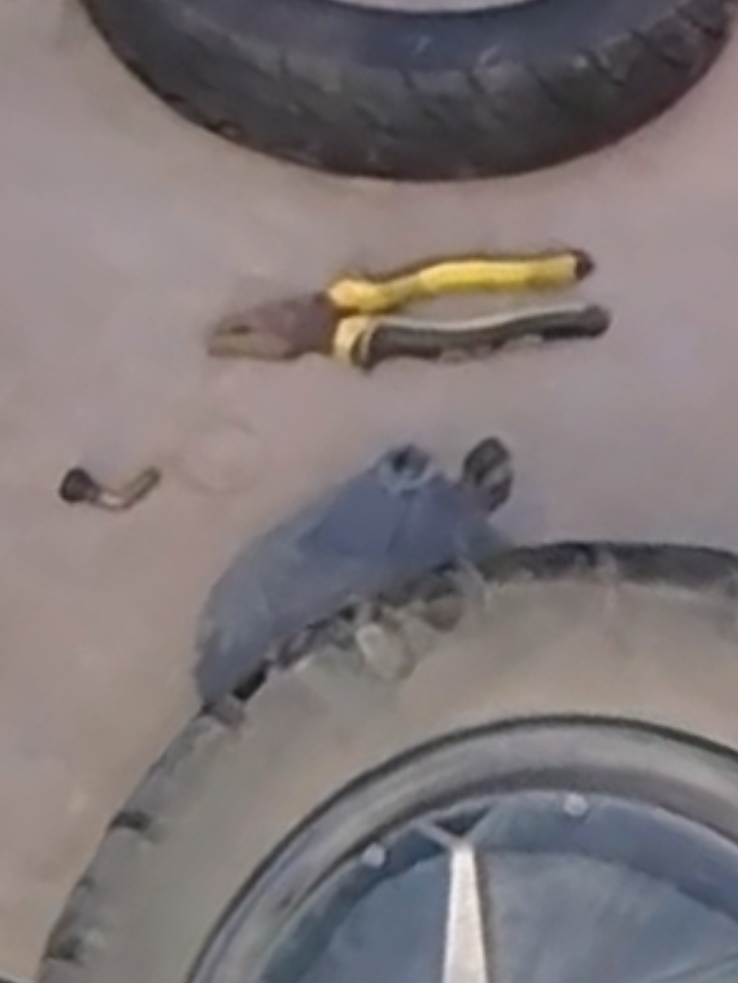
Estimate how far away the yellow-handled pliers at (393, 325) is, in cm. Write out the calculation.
Edges: (210, 355), (601, 307)
True size across the line of sight ≈ 19.5 cm
Apparent size = √((601 - 210)² + (355 - 307)²) = 394 px
Focal length ≈ 1880 px
Distance = focal length × true size / apparent size = 1880 × 19.5 / 394 = 93.0 cm
